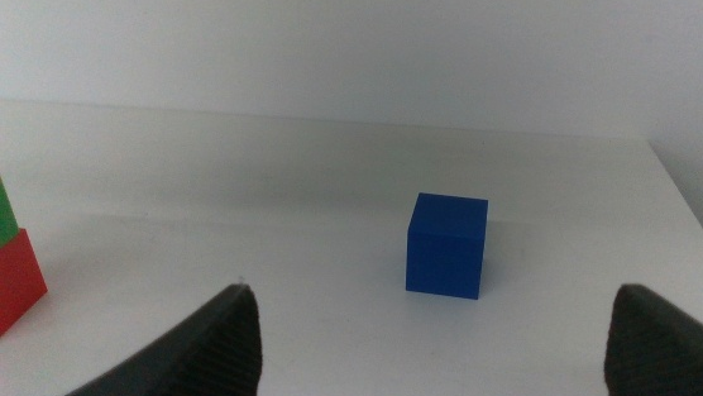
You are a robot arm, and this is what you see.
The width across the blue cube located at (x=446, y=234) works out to 4.8 cm.
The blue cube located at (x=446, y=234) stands 5.2 cm high.
